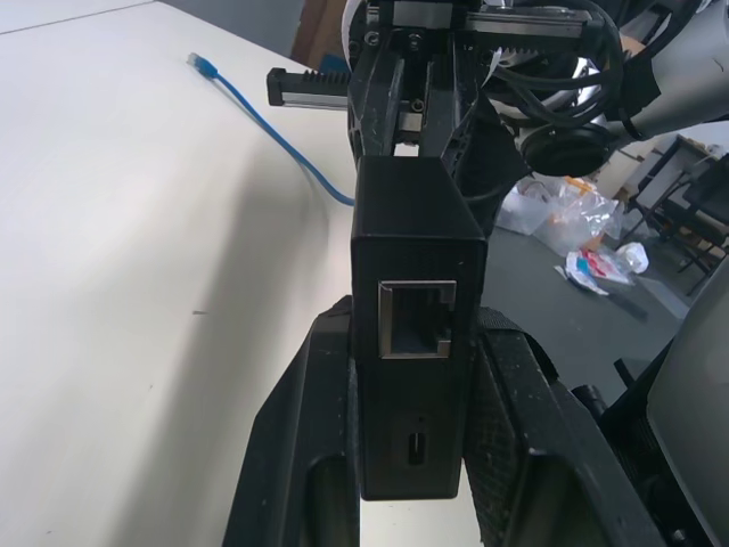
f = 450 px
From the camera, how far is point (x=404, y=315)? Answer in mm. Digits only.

71

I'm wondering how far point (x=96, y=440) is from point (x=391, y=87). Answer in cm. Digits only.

14.9

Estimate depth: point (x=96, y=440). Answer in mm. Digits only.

150

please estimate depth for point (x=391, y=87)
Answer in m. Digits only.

0.128

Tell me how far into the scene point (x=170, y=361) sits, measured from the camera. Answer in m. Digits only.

0.183

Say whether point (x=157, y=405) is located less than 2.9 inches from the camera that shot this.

no

